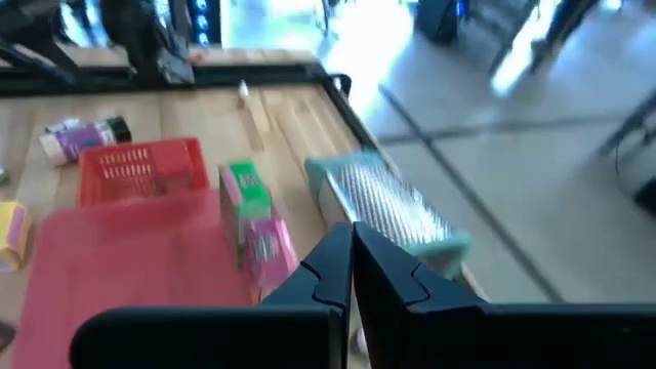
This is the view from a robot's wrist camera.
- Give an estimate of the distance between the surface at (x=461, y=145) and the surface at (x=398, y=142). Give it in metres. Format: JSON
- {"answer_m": 0.47}
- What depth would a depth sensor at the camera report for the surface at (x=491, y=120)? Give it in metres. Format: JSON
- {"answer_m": 2.58}
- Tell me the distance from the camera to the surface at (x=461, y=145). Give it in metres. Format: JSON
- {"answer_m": 2.28}
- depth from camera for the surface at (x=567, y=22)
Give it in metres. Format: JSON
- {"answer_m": 3.06}
